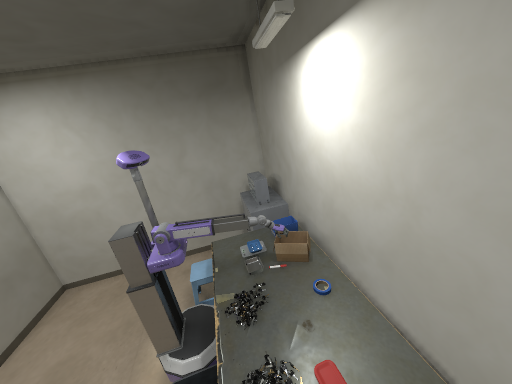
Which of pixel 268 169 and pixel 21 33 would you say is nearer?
pixel 21 33

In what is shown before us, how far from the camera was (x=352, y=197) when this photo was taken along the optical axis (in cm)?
116.8

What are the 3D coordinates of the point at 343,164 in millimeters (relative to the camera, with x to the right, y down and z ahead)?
(505, -159, 1178)

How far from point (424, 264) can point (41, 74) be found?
367.1 centimetres

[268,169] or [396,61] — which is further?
[268,169]

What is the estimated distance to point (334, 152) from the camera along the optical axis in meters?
1.237

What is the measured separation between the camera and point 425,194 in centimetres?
74.4

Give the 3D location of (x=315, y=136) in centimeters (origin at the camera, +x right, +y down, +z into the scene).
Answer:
(41.1, -38.4, 141.2)

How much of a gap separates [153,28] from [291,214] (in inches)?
87.27

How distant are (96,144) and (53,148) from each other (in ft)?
1.510

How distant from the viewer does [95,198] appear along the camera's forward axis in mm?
2713

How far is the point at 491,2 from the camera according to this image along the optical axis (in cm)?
47.9

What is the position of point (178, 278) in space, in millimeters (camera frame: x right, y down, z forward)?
(-1066, 1189, 2808)

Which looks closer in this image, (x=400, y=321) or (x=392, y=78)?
(x=392, y=78)

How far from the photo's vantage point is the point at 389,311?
3.569ft

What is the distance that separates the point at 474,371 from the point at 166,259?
61.10 inches

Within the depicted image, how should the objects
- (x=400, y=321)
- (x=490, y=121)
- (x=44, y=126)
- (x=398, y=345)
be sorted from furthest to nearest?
(x=44, y=126), (x=400, y=321), (x=398, y=345), (x=490, y=121)

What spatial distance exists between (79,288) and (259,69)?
12.635 ft

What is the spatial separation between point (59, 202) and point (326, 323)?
333.9 centimetres

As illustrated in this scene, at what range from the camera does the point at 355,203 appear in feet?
3.788

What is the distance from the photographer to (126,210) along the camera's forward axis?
2.849m

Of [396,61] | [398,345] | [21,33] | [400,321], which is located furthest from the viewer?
[21,33]

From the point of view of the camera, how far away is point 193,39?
85.31 inches
